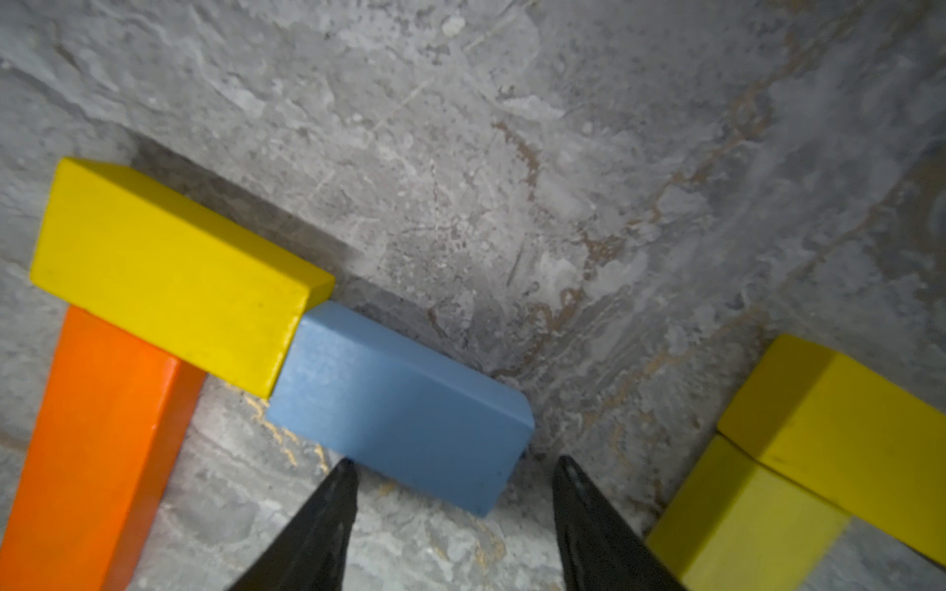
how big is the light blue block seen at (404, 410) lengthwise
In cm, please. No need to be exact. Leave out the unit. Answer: 6
